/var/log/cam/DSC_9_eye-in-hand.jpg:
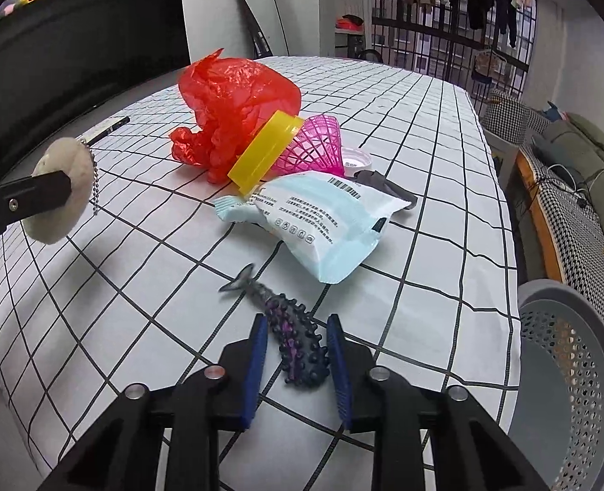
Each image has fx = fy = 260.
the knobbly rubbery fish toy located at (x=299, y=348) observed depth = 11.2 centimetres.
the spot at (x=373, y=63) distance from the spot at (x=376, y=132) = 78.9 centimetres.
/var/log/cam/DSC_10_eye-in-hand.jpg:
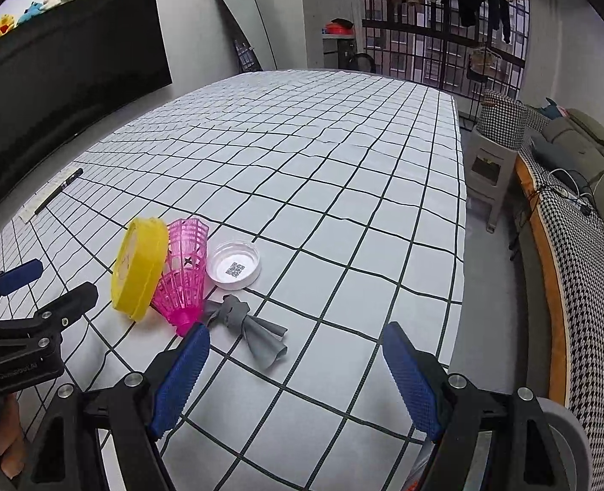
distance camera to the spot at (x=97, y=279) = 18.7 centimetres.
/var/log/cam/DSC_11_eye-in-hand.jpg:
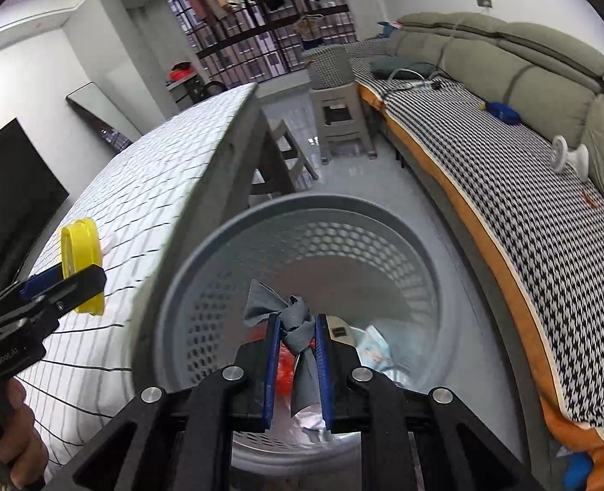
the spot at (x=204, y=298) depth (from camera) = 27.5 centimetres.
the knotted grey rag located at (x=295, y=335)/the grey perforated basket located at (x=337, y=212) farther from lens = The grey perforated basket.
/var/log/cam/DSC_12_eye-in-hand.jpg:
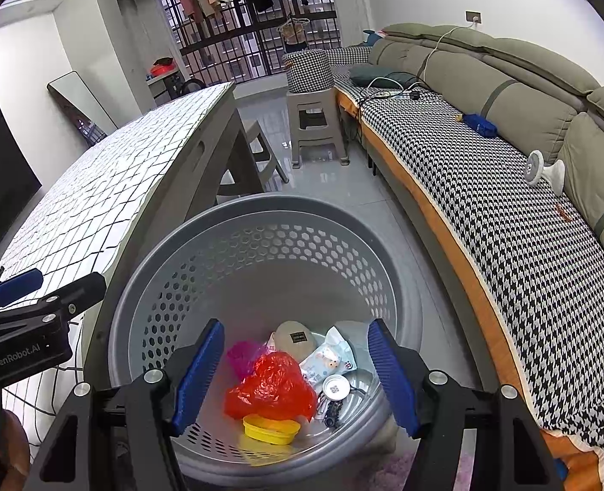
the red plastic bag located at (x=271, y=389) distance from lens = 27.2 centimetres.
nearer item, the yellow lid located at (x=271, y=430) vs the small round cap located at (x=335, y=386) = The yellow lid.
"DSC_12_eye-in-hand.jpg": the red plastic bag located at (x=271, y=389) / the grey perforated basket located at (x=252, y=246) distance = 17.2 centimetres.
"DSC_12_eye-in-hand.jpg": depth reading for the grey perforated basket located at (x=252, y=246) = 30.9 centimetres.
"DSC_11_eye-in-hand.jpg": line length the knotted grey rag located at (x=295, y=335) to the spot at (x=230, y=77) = 418.0 centimetres.
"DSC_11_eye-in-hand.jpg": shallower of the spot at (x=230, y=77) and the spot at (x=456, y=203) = The spot at (x=456, y=203).
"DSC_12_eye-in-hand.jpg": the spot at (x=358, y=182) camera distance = 146.6 centimetres.
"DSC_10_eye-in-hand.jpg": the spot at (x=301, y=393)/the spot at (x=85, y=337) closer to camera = The spot at (x=301, y=393).
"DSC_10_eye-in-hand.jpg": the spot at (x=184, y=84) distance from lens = 145.4 centimetres.
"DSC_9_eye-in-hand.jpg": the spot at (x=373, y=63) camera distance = 80.5 centimetres.
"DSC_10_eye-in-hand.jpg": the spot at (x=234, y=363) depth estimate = 13.8 centimetres.
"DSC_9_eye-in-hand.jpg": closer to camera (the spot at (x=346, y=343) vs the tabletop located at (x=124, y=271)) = The spot at (x=346, y=343).
